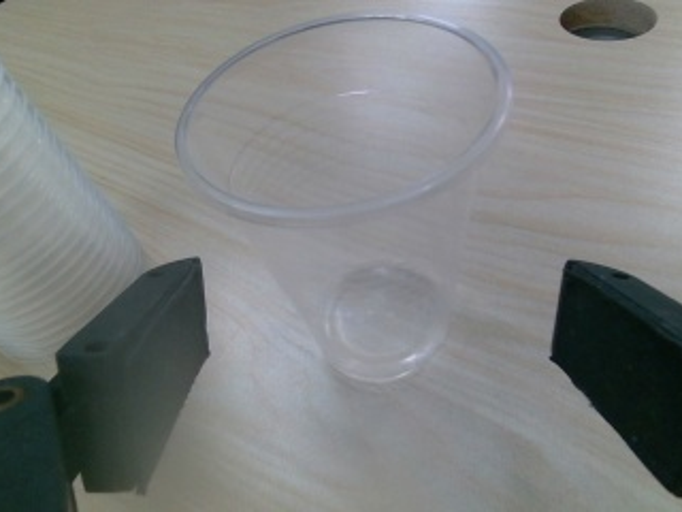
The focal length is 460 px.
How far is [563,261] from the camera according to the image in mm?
171

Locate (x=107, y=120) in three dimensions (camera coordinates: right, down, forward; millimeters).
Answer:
(-146, -85, 288)

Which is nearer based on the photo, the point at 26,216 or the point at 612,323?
the point at 612,323

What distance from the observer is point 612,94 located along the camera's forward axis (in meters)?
0.22

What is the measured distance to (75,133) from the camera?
0.935 ft

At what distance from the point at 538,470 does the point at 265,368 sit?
0.300ft

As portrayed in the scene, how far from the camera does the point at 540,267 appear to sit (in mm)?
171

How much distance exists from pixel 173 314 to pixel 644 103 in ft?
0.77

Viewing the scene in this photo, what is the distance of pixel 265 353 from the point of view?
0.17 m

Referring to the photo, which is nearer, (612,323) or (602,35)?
(612,323)

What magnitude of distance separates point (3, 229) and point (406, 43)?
132 mm

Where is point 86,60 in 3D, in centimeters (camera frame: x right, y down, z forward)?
(-19.3, -14.8, 34.8)

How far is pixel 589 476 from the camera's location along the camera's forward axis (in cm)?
12.7

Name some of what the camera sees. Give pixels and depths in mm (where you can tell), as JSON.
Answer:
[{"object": "single clear cup", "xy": [356, 201]}, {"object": "table", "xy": [634, 161], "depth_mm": 196}]

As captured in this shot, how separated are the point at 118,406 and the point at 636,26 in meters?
0.33

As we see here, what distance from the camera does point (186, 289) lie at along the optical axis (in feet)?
0.28

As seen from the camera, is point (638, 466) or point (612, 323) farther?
point (638, 466)

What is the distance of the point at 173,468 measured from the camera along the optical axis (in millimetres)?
148
